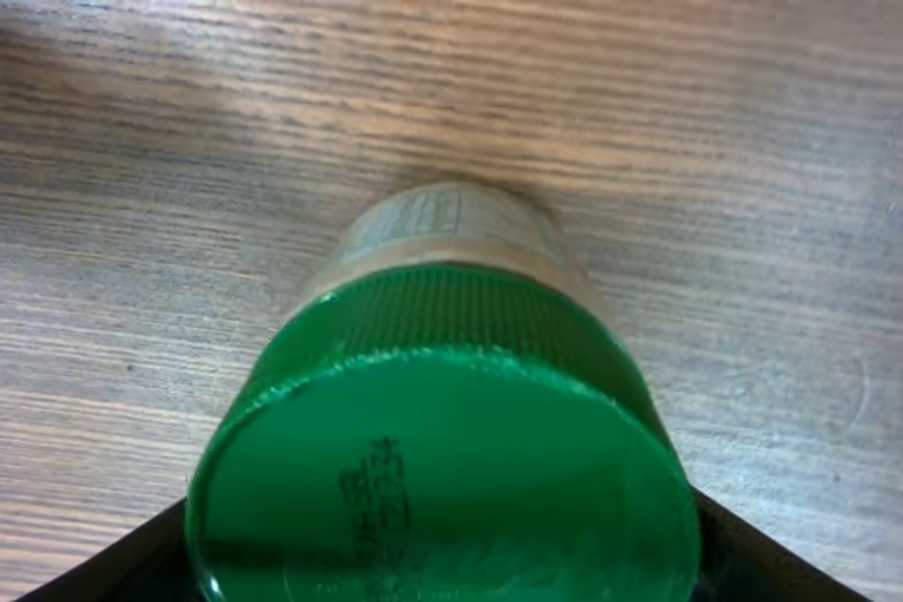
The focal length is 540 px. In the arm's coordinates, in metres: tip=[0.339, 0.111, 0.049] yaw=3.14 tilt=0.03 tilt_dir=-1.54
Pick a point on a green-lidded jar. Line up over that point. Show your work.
Green-lidded jar: at (442, 467)
Where the gripper would land: (450, 340)
Offset right in the image: about -0.001 m
Offset up in the image: about 0.028 m, ignoring height (the point only appears below the landing spot because of the viewpoint)
Image right, in the arm's axes = (cos(yaw), sin(yaw)) = (cos(3.14), sin(3.14)) = (-1.000, 0.002)
Image up, in the arm's axes = (-sin(yaw), cos(yaw)) = (-0.002, -1.000)
Move = offset right * image right + offset up * image up = -0.001 * (-1.000, 0.002) + 0.028 * (-0.002, -1.000) = (0.001, -0.028) m
Target = tip + move = (0.339, 0.111) + (0.001, -0.028) = (0.340, 0.083) m
Distance to move = sqrt(0.001^2 + (-0.028)^2) = 0.028 m
Lined up already (within 0.02 m)? 0.028 >= 0.02, so no
